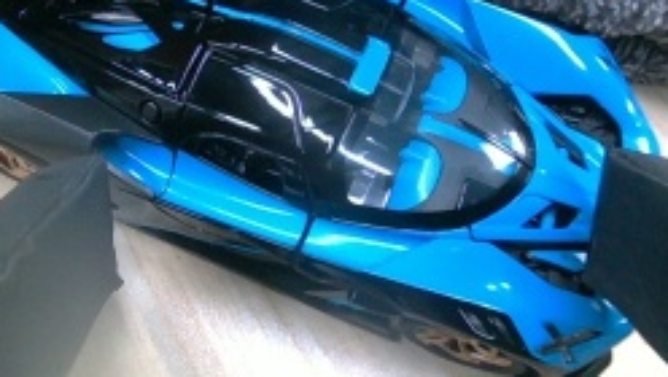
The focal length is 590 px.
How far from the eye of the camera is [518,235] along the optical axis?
9.8 centimetres

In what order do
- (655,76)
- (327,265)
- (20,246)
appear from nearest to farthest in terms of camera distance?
(20,246) < (327,265) < (655,76)

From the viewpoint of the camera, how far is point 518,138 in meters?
0.10

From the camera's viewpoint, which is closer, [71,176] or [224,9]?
[71,176]

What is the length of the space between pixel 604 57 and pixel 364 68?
0.159 ft

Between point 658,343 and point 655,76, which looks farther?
point 655,76

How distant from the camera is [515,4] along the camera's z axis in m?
0.12

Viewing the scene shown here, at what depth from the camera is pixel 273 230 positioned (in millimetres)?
92

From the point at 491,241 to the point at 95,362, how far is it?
2.85 inches

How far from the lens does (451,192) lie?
0.10 m

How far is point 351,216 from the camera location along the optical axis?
0.09 metres

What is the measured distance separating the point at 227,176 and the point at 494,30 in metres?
0.06

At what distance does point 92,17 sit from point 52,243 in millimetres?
49

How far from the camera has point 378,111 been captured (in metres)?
0.10

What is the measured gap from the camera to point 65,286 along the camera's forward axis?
2.88 inches

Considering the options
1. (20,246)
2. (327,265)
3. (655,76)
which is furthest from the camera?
(655,76)

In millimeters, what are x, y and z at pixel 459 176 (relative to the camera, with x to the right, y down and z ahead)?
(21, -2, 99)

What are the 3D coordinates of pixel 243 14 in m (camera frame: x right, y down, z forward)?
(-0.015, -0.030, 0.097)

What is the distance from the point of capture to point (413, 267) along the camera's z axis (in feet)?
0.30

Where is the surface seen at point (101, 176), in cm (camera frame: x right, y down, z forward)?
(-3.3, -0.2, 8.1)

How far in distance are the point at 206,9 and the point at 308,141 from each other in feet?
0.10

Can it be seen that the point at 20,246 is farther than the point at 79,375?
No

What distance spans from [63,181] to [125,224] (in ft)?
0.14
